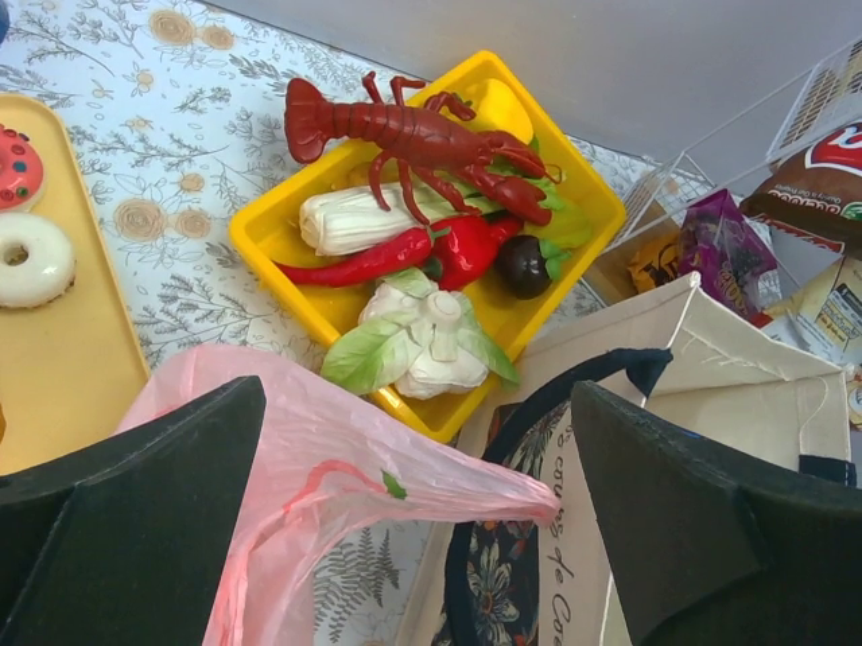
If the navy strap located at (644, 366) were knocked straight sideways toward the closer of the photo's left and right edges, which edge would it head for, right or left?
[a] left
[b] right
[b] right
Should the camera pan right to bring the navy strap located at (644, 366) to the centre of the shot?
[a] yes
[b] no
[a] yes
